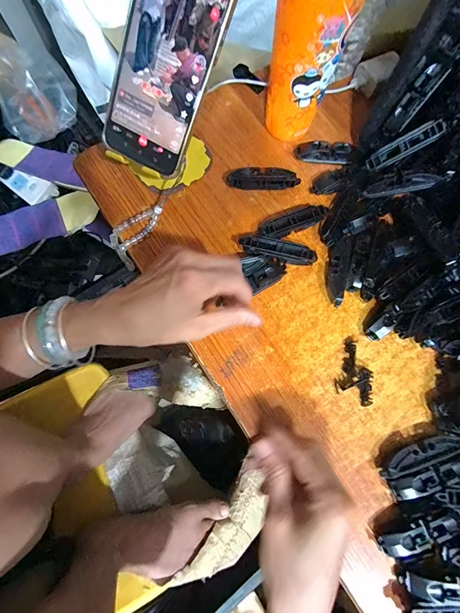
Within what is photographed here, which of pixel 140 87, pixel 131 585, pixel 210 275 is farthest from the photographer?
pixel 131 585

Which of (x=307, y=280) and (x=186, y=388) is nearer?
(x=307, y=280)

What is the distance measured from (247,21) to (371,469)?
3.604 ft

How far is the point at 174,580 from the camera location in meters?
0.39

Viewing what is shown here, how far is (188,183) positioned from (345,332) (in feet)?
0.80

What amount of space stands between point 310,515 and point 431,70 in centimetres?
40.4

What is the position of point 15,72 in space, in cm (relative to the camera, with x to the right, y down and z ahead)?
(-50.4, -55.0, 69.6)

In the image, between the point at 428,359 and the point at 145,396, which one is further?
the point at 145,396

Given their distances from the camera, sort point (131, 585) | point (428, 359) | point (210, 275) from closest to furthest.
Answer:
1. point (210, 275)
2. point (428, 359)
3. point (131, 585)

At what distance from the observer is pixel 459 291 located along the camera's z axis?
278mm

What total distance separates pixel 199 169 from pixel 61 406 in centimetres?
40.4

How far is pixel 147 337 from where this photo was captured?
0.747 ft

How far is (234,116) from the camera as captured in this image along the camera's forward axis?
38.4cm

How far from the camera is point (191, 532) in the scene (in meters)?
0.41

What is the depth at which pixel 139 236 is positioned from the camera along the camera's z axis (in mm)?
323

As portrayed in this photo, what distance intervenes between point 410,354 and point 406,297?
60 mm

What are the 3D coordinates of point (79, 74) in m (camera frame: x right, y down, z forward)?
(-0.302, -0.466, 0.594)

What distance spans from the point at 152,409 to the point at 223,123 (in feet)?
1.37

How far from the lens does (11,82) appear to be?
2.301ft

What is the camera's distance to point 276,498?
0.20m

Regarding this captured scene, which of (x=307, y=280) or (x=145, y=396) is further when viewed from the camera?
(x=145, y=396)

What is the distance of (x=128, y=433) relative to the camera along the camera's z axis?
435 millimetres

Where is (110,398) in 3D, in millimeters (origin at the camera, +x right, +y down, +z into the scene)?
(-182, 141, 452)
